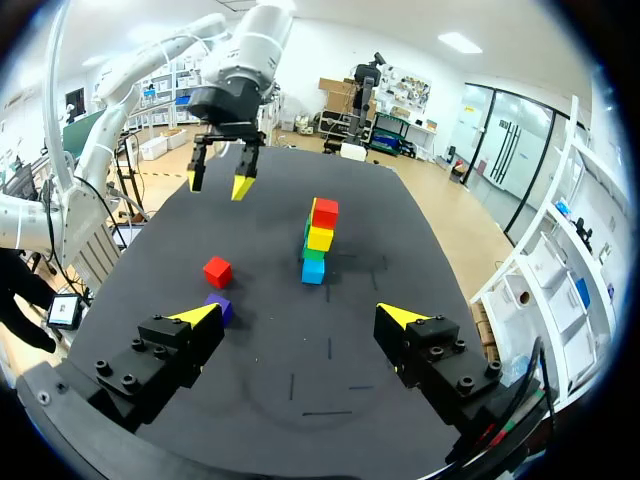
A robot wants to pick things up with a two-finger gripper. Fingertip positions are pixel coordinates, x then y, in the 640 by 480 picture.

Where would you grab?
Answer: [[201, 268], [236, 286]]

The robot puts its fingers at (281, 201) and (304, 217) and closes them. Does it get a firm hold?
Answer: No

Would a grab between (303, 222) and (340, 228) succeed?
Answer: Yes

